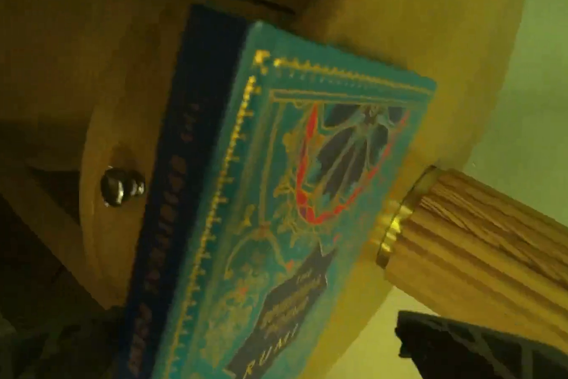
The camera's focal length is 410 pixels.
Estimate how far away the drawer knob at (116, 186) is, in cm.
19.1
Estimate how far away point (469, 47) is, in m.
0.274
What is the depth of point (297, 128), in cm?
11.1
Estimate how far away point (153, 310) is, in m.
0.098
